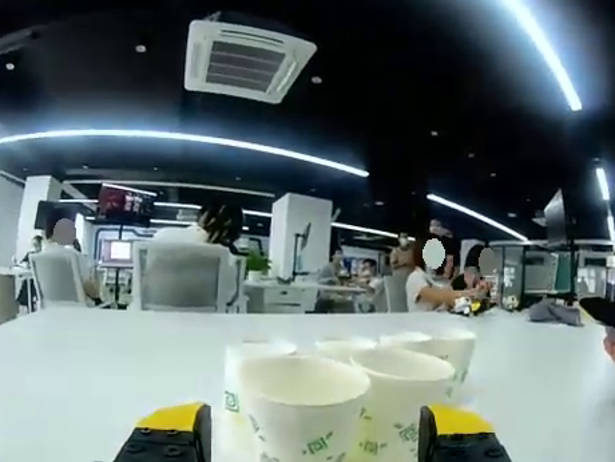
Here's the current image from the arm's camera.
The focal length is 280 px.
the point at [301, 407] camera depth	3.9 in
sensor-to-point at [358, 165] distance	167.7 in
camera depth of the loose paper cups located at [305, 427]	3.9 in
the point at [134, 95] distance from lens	102.4 in
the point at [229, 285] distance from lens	49.5 in
